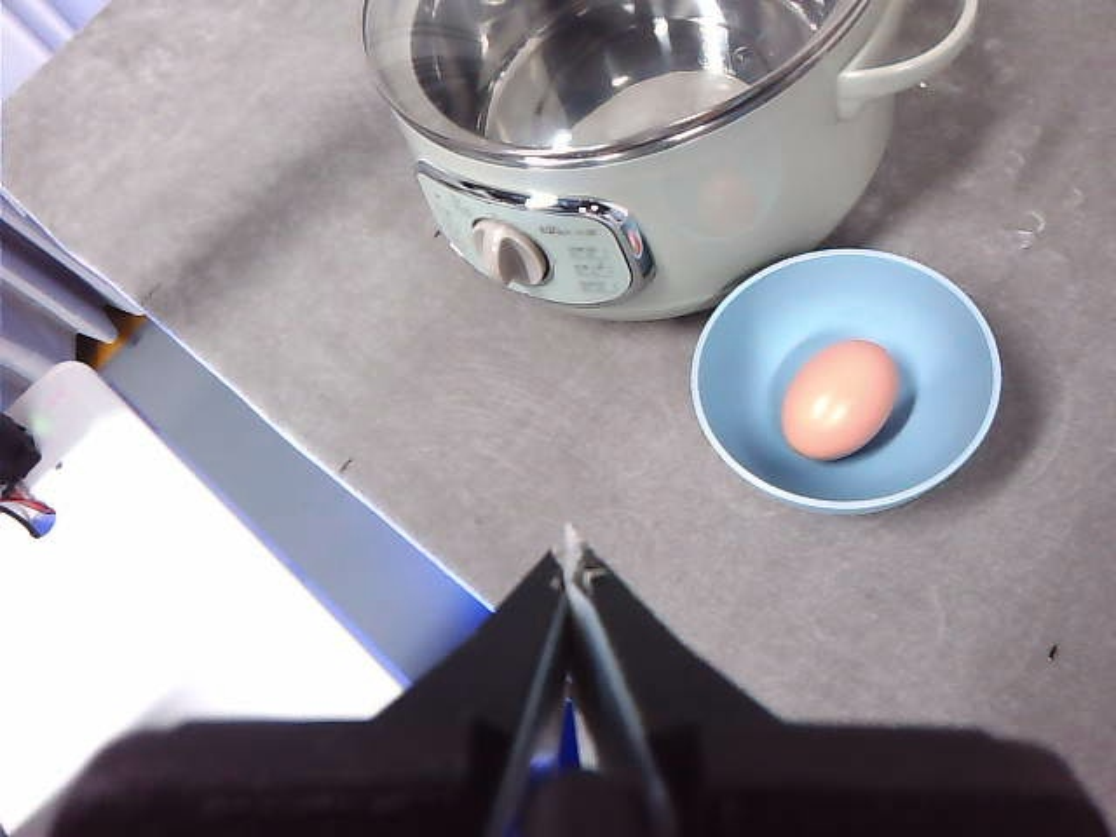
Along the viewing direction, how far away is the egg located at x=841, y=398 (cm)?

It's 34.0 centimetres away.

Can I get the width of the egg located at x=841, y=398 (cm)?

It's about 5.7 centimetres across.

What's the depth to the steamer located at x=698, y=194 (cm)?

Looks like 32.6 centimetres.

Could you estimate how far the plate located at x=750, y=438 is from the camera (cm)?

36.4 centimetres or so.

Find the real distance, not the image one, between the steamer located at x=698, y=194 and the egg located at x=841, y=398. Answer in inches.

Just about 4.2 inches.

